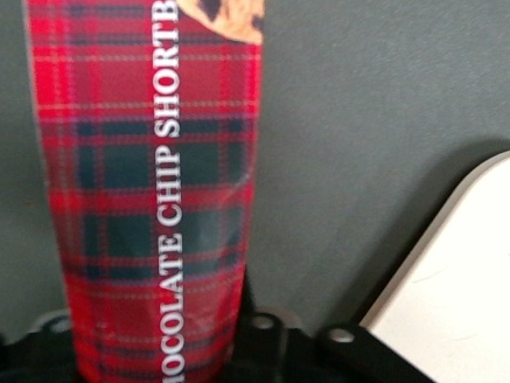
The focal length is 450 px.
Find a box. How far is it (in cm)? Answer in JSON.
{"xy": [147, 141], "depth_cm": 7.4}
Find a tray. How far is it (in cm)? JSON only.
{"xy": [491, 283], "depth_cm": 20.2}
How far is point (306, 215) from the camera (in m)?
0.183
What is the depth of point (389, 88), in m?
0.174
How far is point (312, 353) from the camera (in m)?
0.109
